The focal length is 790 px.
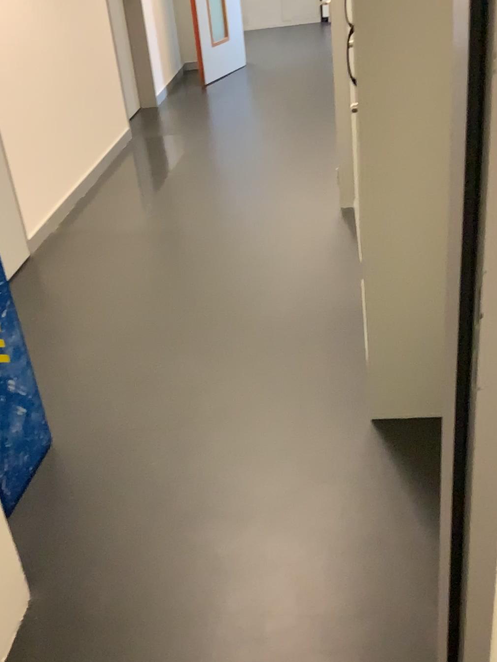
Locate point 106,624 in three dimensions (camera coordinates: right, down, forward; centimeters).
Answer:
(-34, 70, 184)

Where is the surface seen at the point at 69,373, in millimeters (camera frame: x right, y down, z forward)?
(-676, 159, 2965)

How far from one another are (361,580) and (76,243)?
2.80 meters

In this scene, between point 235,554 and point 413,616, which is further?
point 235,554

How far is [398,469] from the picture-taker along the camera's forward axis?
2.28m

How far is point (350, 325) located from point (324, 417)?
63 centimetres

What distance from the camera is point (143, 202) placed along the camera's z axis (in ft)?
15.2

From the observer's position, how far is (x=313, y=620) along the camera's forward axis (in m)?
1.80

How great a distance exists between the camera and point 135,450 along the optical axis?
8.12 feet

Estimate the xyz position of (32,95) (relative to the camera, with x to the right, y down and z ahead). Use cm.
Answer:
(-117, -127, 428)

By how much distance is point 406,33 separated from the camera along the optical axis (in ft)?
6.42

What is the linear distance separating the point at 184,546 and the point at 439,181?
3.77 ft

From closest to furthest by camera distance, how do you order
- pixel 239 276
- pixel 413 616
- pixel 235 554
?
pixel 413 616 → pixel 235 554 → pixel 239 276

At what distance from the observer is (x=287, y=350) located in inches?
116

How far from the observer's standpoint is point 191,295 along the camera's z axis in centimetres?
347

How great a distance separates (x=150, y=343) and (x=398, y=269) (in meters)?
1.20

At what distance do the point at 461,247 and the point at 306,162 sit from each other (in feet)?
14.1

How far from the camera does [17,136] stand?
13.3 ft

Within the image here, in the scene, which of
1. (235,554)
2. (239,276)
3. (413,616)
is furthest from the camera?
(239,276)

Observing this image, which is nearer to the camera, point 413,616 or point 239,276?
point 413,616

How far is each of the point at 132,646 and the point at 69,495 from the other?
2.09ft

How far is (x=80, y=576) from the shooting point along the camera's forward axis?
1993 millimetres
